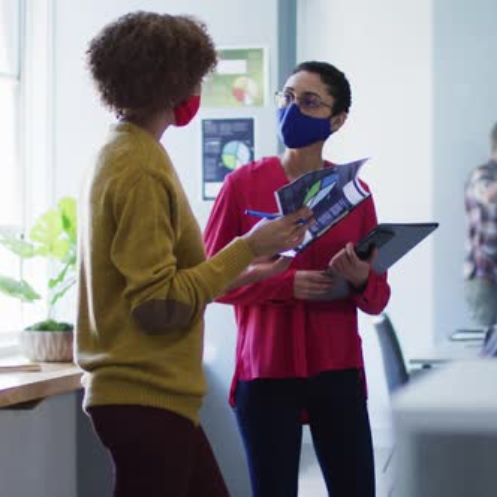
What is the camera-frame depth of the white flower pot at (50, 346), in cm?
400.0
